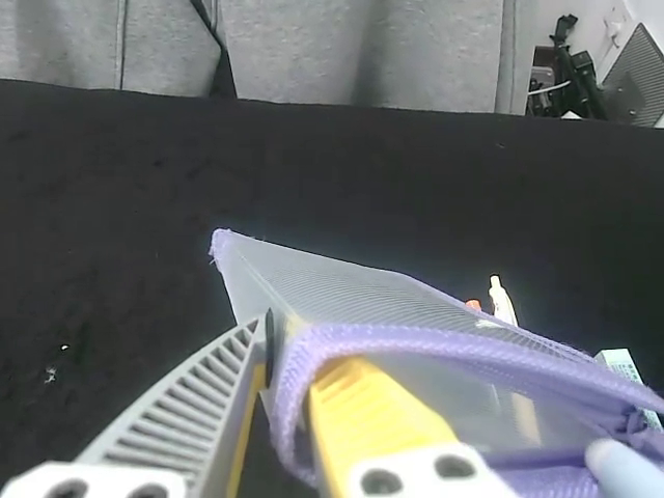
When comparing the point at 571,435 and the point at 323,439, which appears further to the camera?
the point at 571,435

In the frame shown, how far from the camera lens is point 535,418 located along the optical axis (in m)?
0.14

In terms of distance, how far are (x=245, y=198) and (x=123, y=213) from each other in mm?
89

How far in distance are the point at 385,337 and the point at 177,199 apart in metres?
0.28

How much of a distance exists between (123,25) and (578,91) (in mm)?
1082

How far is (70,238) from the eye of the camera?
0.34 metres

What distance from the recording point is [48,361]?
0.926 ft

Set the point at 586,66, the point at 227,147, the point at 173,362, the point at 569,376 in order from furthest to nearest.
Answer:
the point at 586,66 > the point at 227,147 > the point at 173,362 > the point at 569,376

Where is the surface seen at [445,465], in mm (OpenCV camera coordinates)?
(21, 36, 78)

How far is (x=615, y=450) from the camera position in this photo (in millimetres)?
127

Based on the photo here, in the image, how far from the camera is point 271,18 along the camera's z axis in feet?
1.46

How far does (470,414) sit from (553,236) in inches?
9.53

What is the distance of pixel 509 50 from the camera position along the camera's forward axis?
0.51 meters

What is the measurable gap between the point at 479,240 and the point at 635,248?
0.356 ft

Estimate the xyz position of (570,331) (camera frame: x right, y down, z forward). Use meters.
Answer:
(0.157, 0.056, 0.297)

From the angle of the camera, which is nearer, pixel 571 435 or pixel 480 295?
pixel 571 435

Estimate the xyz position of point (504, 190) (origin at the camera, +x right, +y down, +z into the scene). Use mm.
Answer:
(141, -40, 362)

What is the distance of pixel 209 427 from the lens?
0.289 feet

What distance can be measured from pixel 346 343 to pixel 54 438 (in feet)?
0.74

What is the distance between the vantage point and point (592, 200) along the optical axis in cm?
35.6

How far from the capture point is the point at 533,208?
1.156ft

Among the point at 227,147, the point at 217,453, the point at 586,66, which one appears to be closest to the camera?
the point at 217,453
